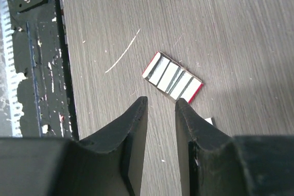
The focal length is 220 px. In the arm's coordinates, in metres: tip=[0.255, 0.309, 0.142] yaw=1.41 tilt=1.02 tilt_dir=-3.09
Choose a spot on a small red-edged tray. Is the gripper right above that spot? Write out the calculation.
Small red-edged tray: at (174, 78)
Going straight down, the gripper lands at: (196, 101)
Gap right in the image: about -0.026 m
Gap up in the image: about 0.028 m
Image right, in the arm's axes = (cos(yaw), sin(yaw)) = (cos(1.41), sin(1.41)) = (0.160, 0.987)
Image up, in the arm's axes = (-sin(yaw), cos(yaw)) = (-0.987, 0.160)
Move = gap right * image right + gap up * image up = -0.026 * (0.160, 0.987) + 0.028 * (-0.987, 0.160) = (-0.032, -0.021) m
New position = tip + move = (0.255, 0.309) + (-0.032, -0.021) = (0.223, 0.288) m
Distance to move = sqrt((-0.032)^2 + (-0.021)^2) = 0.038 m
Lined up (within 0.02 m)? 0.038 >= 0.02, so no
